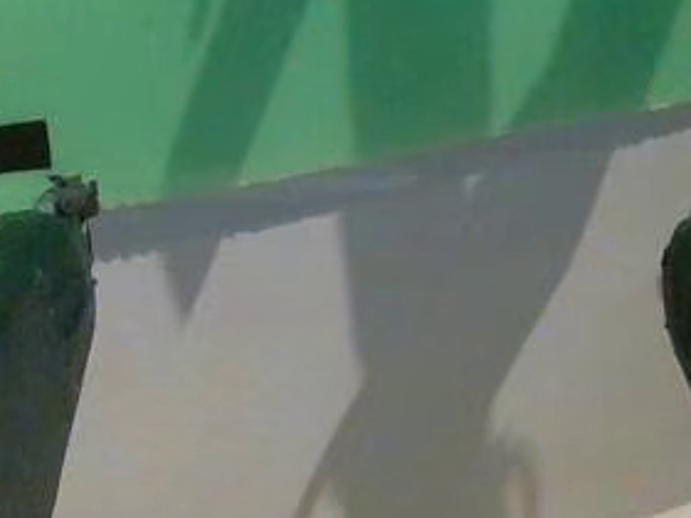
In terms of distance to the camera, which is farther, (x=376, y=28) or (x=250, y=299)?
(x=250, y=299)

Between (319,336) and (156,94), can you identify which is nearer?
(156,94)

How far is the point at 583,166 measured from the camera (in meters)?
0.406

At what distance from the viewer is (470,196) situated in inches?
15.19

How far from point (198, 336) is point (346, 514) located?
0.214 meters

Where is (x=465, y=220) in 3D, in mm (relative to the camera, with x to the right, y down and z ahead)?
(47, -15, 398)

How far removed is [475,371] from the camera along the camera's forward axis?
49.8 centimetres

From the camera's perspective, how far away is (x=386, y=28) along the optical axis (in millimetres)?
297

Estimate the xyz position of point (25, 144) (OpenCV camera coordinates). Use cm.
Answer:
(-8.6, -3.1, 26.7)

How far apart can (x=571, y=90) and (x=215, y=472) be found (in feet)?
0.756

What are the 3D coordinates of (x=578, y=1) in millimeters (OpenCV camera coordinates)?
(76, -84, 325)

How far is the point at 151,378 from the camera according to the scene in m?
0.385

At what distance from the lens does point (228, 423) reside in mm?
433

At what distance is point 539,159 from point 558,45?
0.199ft

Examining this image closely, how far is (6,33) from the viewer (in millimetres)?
243

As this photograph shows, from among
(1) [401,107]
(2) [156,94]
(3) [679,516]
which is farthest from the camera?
(3) [679,516]

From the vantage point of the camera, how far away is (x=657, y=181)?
0.440 m

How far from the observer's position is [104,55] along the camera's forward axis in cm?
26.0

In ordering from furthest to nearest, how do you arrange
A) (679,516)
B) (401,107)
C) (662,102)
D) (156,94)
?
(679,516)
(662,102)
(401,107)
(156,94)

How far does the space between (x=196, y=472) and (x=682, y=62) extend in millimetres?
264

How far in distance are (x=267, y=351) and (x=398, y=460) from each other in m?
0.154

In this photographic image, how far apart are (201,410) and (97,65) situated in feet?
0.629

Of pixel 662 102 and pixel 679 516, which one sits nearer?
pixel 662 102
